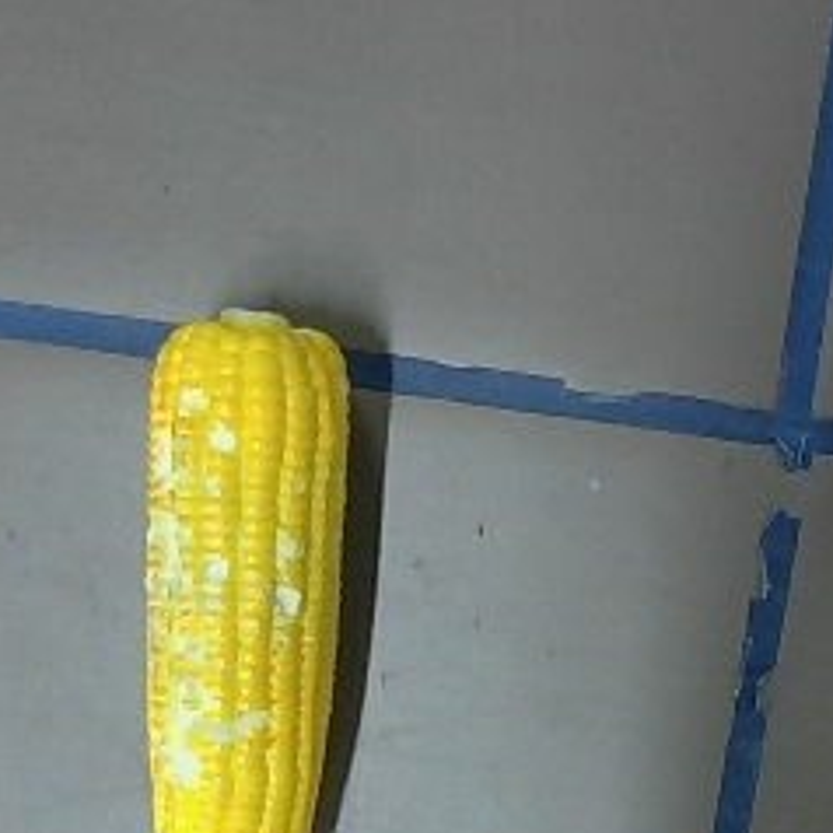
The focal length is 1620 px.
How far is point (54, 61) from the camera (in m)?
0.421
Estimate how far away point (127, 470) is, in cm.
44.1
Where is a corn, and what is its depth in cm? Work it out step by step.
Location: (246, 393)
Edge pixels: (148, 656), (334, 656)
Apparent size = 334 - 148 = 186 px
True size ≈ 4.6 cm
Depth = focal length × true size / apparent size = 1620 × 4.6 / 186 = 40.1 cm
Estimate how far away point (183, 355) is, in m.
0.393
